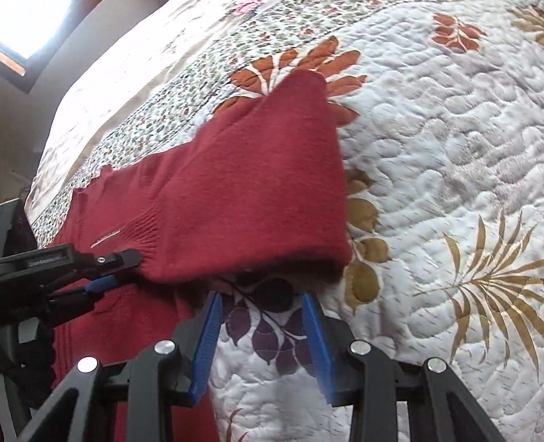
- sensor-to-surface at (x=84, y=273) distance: 16.7 cm
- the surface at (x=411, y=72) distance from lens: 16.9 cm
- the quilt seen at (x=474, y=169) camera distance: 12.8 cm
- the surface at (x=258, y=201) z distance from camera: 15.0 cm
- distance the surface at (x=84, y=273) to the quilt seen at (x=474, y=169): 29.1 cm
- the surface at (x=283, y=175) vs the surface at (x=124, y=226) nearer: The surface at (x=283, y=175)
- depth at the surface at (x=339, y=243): 12.5 cm
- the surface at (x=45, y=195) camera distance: 60.6 cm
